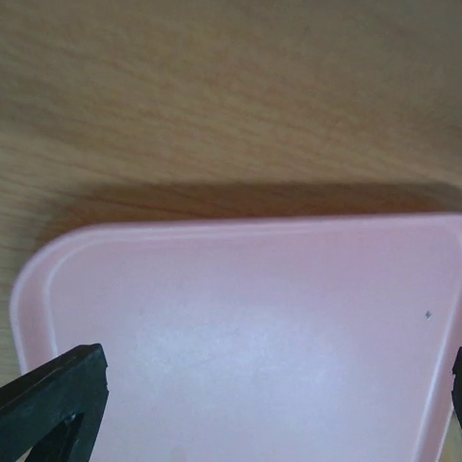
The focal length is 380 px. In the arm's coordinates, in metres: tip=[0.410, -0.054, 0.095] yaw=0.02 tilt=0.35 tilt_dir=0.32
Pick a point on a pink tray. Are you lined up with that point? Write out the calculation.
Pink tray: at (263, 341)
Going straight down, the gripper lands at: (221, 258)
Error right in the picture ≈ 0.018 m
Error up in the picture ≈ -0.046 m
Picture right, in the arm's axes = (cos(yaw), sin(yaw)) = (cos(0.02), sin(0.02)) = (1.000, 0.020)
Picture up, in the arm's axes = (-sin(yaw), cos(yaw)) = (-0.020, 1.000)
Move = error right · picture right + error up · picture up = 0.018 · (1.000, 0.020) + (-0.046) · (-0.020, 1.000) = (0.019, -0.046) m
New position = tip + move = (0.410, -0.054) + (0.019, -0.046) = (0.429, -0.100) m
Length of the move = √(0.019² + (-0.046)²) = 0.050 m
Lined up (within 0.02 m)? 0.050 ≥ 0.02, so no
